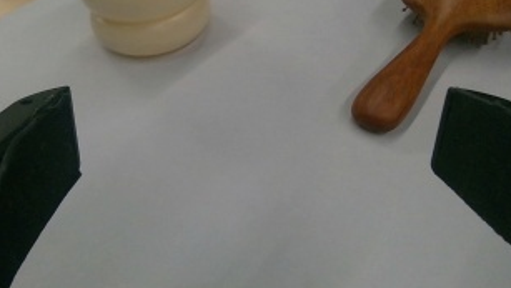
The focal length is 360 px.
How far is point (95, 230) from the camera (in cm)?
19.1
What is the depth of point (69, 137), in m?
0.083
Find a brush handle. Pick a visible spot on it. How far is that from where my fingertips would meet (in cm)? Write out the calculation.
Where the fingertips would meet: pixel (248, 99), depth ~ 11.2 cm
Brush handle: pixel (383, 102), depth ~ 21.7 cm
Forward = object depth - fingertip depth = 21.7 - 11.2 = 10.5 cm
Right of the fingertips ~ 9.1 cm
Down from the fingertips ~ 0.3 cm
Straight-line distance = sqrt(forward**2 + right**2 + down**2) = sqrt(10.5**2 + 9.1**2 + 0.3**2) = 13.9 cm
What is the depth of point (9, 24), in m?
0.360
